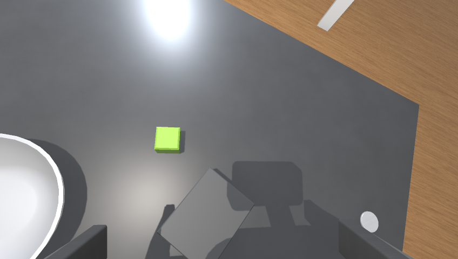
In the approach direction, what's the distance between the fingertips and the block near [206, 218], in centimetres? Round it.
7 centimetres
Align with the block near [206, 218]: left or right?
Left
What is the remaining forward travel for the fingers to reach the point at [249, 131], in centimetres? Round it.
14 centimetres
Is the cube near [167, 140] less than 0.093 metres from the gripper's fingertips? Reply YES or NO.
NO
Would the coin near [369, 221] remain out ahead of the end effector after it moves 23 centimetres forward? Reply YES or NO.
NO
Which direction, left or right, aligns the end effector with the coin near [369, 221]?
Right
